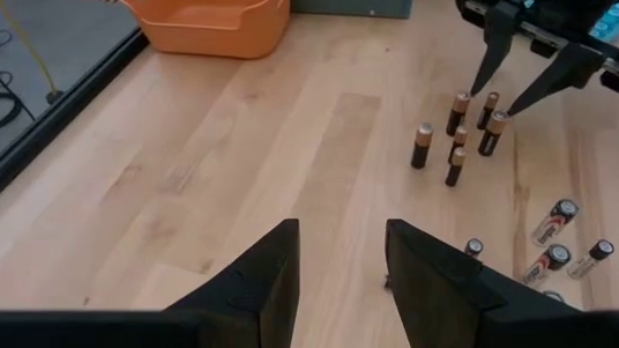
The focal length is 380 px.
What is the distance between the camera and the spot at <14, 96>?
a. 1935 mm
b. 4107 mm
a

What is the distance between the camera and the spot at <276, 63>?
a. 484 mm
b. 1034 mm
a

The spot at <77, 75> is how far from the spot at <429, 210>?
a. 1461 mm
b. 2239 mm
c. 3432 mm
b

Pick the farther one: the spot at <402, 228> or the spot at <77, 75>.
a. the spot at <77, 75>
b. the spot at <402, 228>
a

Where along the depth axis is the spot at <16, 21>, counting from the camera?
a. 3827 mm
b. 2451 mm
b

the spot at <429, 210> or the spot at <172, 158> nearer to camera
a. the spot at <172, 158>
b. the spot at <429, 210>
b

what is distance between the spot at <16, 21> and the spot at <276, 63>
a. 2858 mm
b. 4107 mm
a

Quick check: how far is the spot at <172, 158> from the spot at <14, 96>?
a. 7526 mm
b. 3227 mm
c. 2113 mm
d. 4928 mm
c

